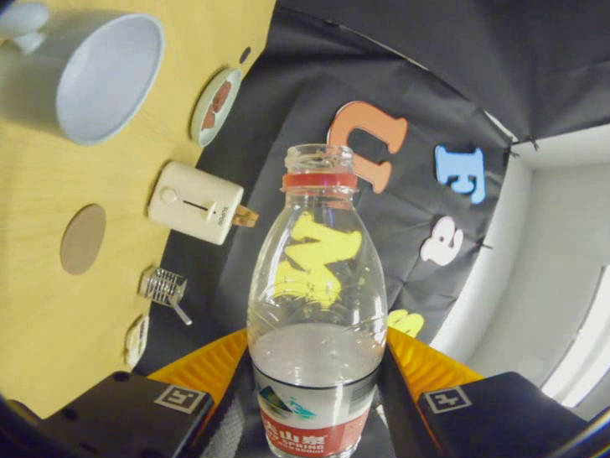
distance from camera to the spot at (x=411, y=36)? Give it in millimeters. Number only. 671
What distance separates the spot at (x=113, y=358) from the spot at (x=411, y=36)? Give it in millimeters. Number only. 1369
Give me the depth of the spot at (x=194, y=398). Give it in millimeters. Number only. 66
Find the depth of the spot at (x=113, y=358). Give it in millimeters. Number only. 420
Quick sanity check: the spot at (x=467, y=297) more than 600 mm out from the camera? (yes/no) yes
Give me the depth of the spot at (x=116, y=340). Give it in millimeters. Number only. 437
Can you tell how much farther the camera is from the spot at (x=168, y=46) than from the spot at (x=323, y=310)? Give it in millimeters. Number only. 132
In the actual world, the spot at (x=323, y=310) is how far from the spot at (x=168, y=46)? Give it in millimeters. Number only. 354
